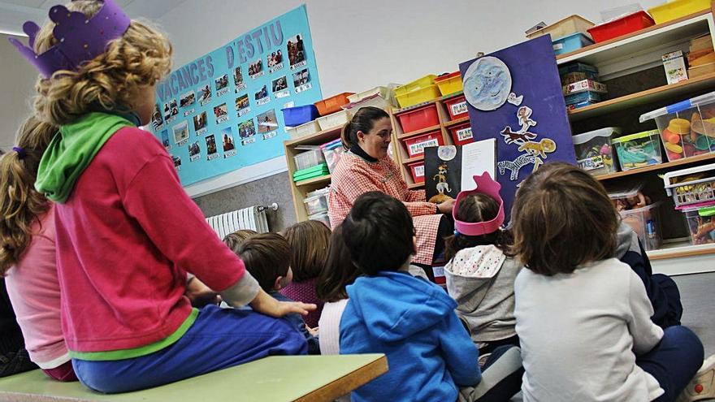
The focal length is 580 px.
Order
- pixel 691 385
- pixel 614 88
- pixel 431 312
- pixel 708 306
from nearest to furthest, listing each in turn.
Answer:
pixel 431 312 < pixel 691 385 < pixel 708 306 < pixel 614 88

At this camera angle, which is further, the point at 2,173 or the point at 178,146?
the point at 178,146

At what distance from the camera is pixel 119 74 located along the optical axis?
1.08 m

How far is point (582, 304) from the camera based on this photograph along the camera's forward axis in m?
1.16

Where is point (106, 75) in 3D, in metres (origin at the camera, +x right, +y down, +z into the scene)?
(-0.46, -0.23, 1.07)

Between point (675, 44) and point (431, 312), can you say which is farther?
point (675, 44)

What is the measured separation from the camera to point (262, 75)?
508 centimetres

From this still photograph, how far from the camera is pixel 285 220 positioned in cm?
509

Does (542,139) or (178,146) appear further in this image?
(178,146)

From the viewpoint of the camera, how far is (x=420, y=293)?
1.19 meters

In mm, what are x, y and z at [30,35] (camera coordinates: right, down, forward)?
(-666, -338, 1184)

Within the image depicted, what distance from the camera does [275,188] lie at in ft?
16.7

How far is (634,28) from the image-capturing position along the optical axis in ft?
9.59

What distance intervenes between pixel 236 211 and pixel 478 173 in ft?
9.57

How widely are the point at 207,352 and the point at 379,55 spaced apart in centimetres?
356

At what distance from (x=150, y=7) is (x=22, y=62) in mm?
1519

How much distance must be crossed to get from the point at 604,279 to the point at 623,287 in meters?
0.04

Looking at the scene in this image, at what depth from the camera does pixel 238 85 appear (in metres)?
5.29

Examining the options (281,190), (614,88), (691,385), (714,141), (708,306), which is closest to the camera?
(691,385)

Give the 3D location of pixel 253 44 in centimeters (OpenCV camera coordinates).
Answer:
(-91, -137, 509)

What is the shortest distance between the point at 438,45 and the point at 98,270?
3.36m

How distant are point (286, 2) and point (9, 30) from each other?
260cm

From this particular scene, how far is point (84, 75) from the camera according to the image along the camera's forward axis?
107cm
